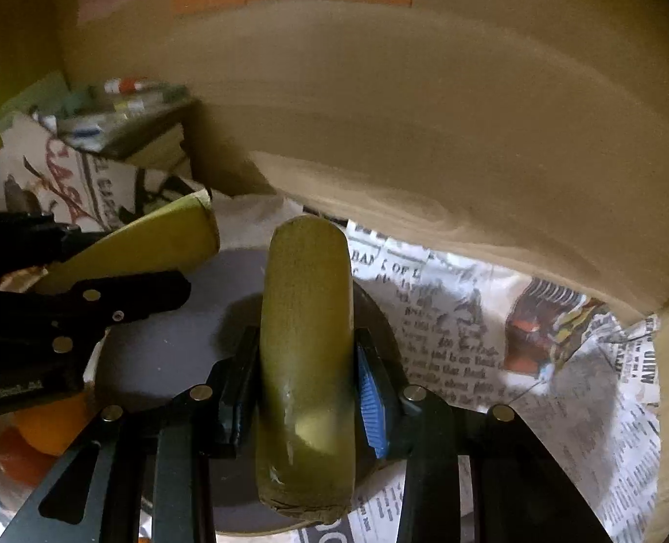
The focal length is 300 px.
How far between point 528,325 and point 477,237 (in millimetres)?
91

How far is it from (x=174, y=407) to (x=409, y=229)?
0.213m

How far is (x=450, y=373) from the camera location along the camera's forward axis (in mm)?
194

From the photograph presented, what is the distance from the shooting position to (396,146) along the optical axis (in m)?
0.195

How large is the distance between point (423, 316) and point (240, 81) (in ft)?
0.776

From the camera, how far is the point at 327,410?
86 millimetres

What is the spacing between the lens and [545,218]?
0.180 meters

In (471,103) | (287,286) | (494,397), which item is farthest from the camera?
(494,397)

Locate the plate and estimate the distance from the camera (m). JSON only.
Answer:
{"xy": [157, 345], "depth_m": 0.169}

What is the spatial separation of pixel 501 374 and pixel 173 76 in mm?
375

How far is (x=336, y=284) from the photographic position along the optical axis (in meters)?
0.109

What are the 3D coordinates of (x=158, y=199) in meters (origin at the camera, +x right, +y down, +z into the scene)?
(-0.135, -0.056, 0.200)

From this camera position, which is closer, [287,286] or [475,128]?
[287,286]

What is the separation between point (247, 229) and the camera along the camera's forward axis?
0.249 m

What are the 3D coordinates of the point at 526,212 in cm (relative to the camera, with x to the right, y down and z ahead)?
(14.2, -4.1, 18.5)

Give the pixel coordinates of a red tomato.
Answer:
(21, 462)

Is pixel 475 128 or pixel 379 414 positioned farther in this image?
pixel 475 128

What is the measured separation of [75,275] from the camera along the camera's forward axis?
90mm

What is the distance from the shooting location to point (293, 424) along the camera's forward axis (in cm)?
8.0
